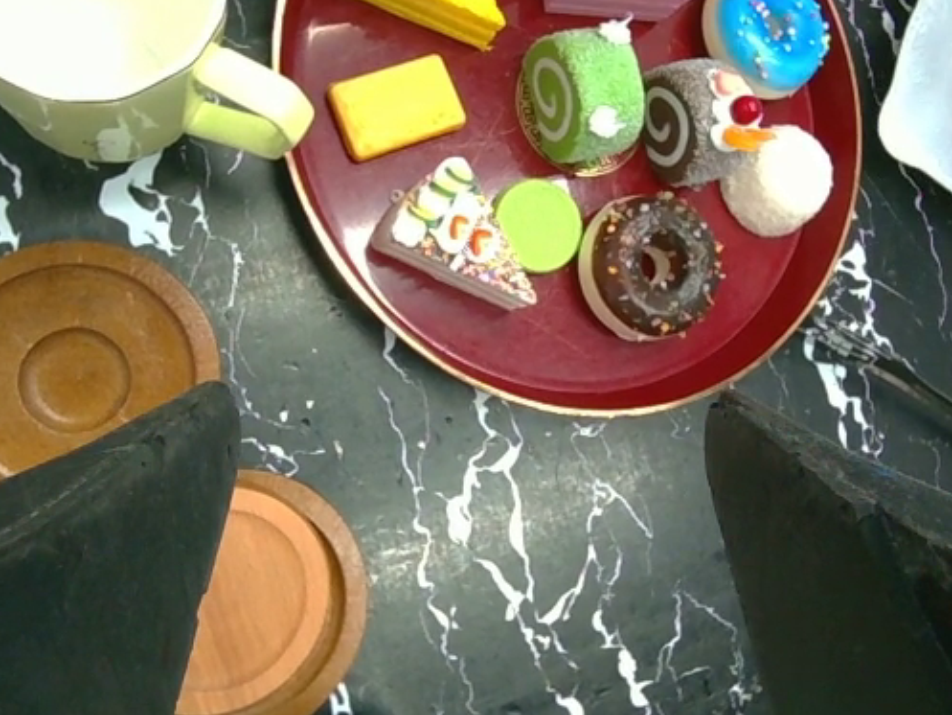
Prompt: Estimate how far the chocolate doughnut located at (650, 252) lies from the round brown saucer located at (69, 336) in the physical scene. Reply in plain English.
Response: It comes to 25.8 centimetres.

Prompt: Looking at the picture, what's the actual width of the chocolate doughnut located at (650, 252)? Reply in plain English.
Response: roughly 6.8 centimetres

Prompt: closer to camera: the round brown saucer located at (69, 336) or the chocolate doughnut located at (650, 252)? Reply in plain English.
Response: The round brown saucer, it seems.

